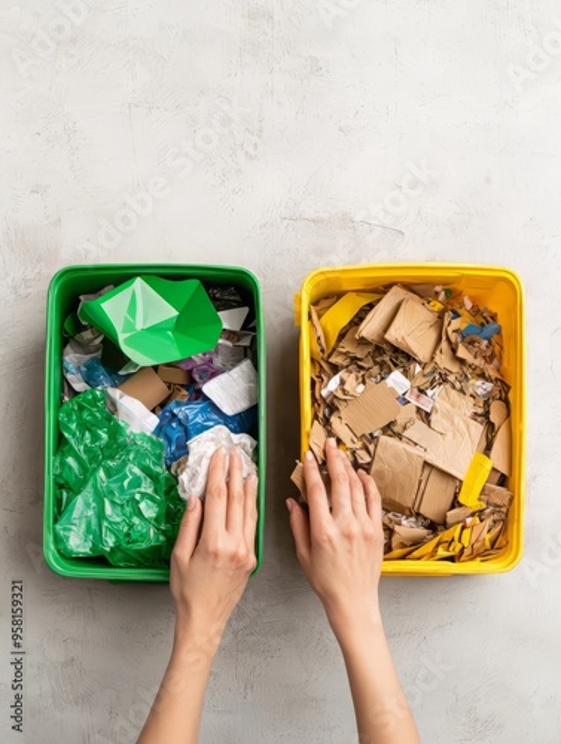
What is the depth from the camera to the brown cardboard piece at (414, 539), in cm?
117.5
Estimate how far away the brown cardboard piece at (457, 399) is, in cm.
119.4
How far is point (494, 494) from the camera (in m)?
1.176
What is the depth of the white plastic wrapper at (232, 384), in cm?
117.6
